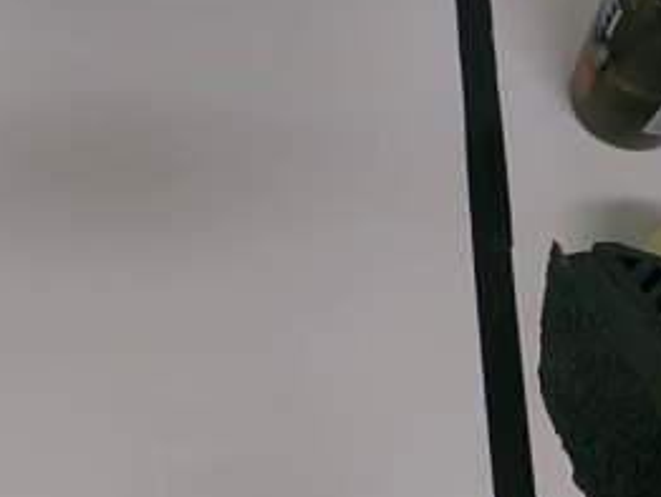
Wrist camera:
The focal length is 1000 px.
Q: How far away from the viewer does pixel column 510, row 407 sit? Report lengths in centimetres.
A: ~45 centimetres.
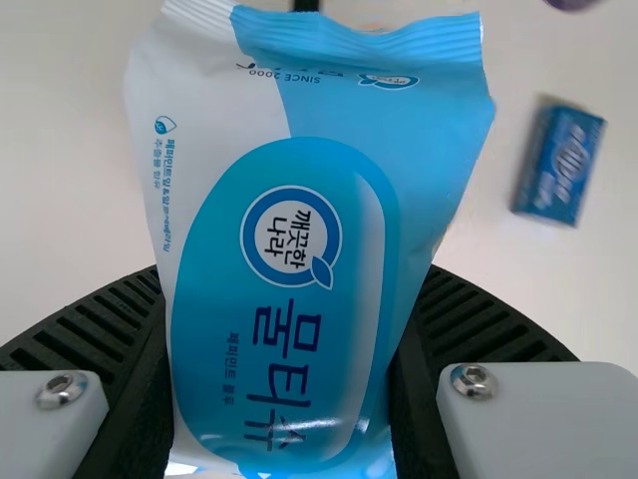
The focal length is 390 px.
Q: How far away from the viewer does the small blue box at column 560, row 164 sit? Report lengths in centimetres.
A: ~26 centimetres.
